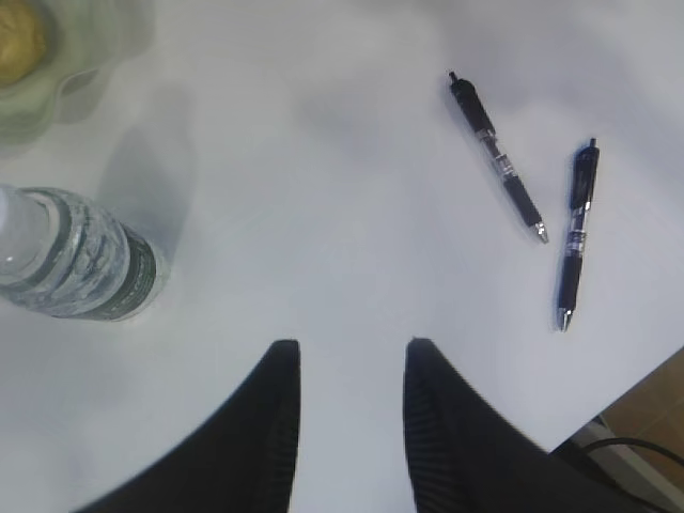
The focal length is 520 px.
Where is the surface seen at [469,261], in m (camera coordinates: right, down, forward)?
(0.093, 0.017, 0.387)

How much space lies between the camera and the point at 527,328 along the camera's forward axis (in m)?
0.381

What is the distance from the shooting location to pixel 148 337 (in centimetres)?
35.9

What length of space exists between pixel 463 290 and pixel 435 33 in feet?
0.664

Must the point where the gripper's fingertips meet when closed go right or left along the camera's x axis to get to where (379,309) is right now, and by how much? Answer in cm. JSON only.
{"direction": "right", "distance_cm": 2.4}

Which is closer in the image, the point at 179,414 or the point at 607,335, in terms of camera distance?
the point at 179,414

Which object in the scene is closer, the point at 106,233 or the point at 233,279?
the point at 106,233

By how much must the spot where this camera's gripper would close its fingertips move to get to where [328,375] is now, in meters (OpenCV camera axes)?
(-0.012, 0.063, 0.243)

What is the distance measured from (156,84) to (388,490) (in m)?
0.330

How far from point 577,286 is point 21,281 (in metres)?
0.343

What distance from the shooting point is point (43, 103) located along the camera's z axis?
0.365m

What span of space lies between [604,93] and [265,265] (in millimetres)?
297

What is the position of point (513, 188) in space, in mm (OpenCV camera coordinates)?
(127, -37, 393)

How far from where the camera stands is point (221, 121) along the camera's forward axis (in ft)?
1.283

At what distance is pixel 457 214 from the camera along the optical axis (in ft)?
1.288

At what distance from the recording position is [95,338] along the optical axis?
35.6cm

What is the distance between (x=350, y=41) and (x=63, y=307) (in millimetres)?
279

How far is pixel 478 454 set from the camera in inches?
2.94

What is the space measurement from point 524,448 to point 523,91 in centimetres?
38.5

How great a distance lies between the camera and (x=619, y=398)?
38.0cm

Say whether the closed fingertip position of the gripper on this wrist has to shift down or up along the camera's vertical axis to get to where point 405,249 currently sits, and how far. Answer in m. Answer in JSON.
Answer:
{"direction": "up", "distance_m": 0.023}

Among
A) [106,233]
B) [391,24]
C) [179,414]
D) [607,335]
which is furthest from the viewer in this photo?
[391,24]

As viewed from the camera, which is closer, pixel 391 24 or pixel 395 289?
pixel 395 289

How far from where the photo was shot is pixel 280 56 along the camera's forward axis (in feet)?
1.325

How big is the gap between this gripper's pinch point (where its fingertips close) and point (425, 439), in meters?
0.029

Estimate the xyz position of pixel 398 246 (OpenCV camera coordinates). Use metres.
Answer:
(0.040, 0.006, 0.384)

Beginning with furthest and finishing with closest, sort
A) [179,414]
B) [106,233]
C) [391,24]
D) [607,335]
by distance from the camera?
1. [391,24]
2. [607,335]
3. [179,414]
4. [106,233]
